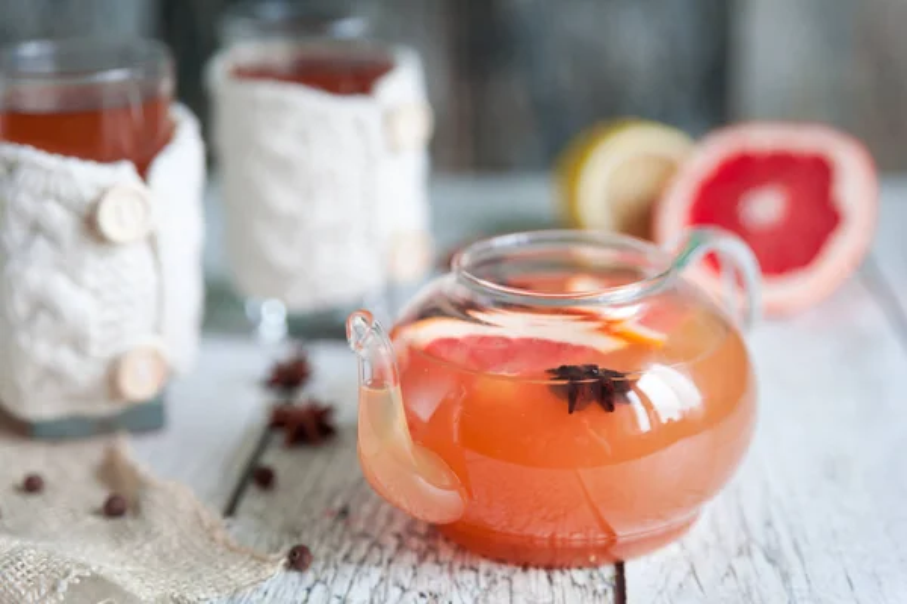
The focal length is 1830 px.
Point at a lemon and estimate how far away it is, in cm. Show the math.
Location: (619, 174)
Opposite edges: (563, 215), (679, 130)
Apparent size = √((679 - 563)² + (215 - 130)²) = 144 px
Physical size ≈ 7.6 cm
Distance from the camera = focal length · physical size / apparent size = 1830 · 7.6 / 144 = 96.6 cm
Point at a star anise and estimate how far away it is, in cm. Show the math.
Location: (590, 385)
Opposite edges: (549, 375), (629, 390)
Apparent size = √((629 - 549)² + (390 - 375)²) = 81 px
Physical size ≈ 2.9 cm
Distance from the camera = focal length · physical size / apparent size = 1830 · 2.9 / 81 = 65.5 cm
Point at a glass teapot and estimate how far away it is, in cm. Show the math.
Location: (561, 393)
Opposite edges: (359, 447), (746, 348)
Apparent size = √((746 - 359)² + (447 - 348)²) = 399 px
Physical size ≈ 14.6 cm
Distance from the camera = focal length · physical size / apparent size = 1830 · 14.6 / 399 = 67.0 cm
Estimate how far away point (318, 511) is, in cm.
72.4
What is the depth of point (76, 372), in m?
0.759
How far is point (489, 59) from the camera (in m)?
1.200
